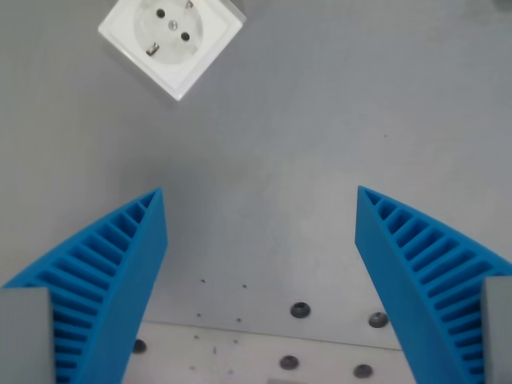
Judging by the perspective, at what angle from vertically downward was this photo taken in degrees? Approx. 25°
